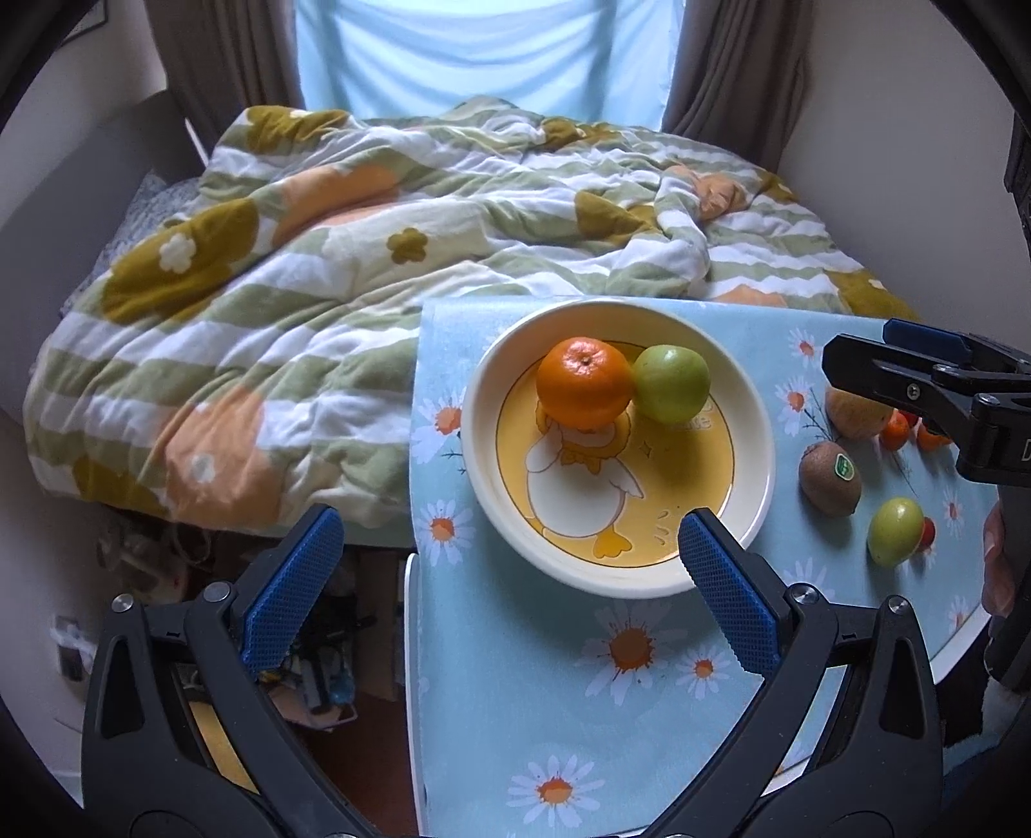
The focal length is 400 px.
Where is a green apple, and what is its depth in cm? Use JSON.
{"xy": [671, 376], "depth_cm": 22.0}
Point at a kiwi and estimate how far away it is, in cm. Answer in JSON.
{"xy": [828, 476], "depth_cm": 20.7}
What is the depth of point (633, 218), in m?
0.644
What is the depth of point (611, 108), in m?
1.156
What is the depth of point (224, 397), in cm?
46.8
